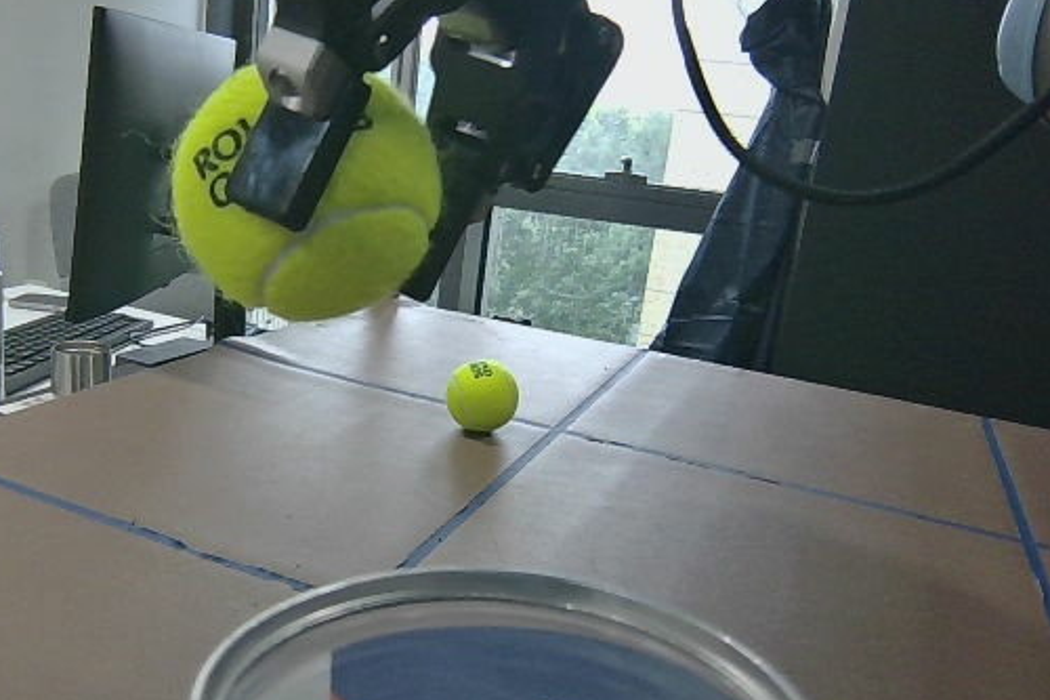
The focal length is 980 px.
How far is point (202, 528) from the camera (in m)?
0.666
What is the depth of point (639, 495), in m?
0.805
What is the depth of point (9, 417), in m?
0.830
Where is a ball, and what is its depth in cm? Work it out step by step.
Position in the image: (481, 389)
Opposite edges: (446, 396), (517, 396)
Apparent span = 517 − 446 = 71 px
True span ≈ 6.5 cm
Depth = focal length × true span ÷ apparent span = 980 × 6.5 ÷ 71 = 89.7 cm
